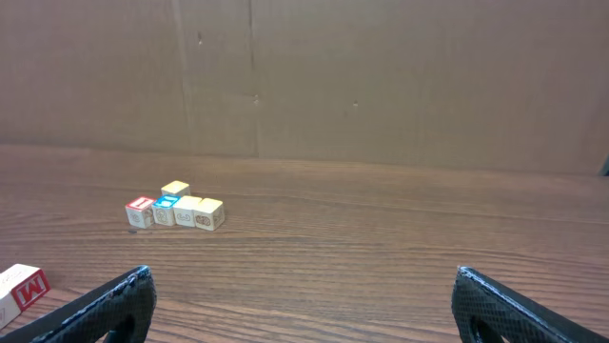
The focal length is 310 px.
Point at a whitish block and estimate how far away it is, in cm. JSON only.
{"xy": [140, 215], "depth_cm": 41.6}
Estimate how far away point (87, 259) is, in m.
0.37
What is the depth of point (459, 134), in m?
0.58
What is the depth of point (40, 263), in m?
0.36
